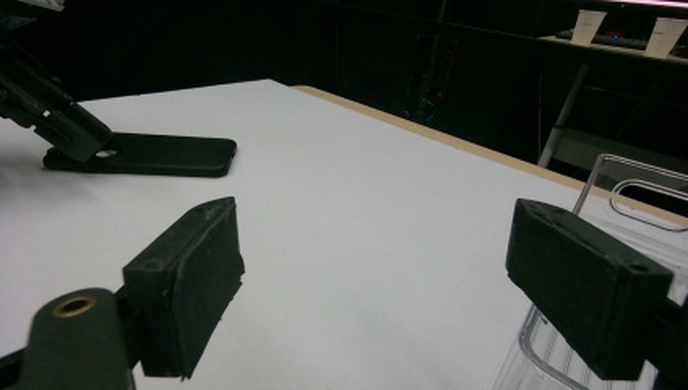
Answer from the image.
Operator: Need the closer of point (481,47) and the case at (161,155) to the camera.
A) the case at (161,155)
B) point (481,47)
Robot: A) the case at (161,155)
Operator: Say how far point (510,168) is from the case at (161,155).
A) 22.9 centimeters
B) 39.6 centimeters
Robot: B) 39.6 centimeters
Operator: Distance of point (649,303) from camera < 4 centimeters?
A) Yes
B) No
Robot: B) No
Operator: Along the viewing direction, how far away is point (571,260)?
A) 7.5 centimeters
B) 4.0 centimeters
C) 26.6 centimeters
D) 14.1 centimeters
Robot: A) 7.5 centimeters
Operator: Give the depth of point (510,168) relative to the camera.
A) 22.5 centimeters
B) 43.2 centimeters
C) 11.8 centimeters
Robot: B) 43.2 centimeters
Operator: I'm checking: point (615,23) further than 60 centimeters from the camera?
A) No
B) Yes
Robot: B) Yes
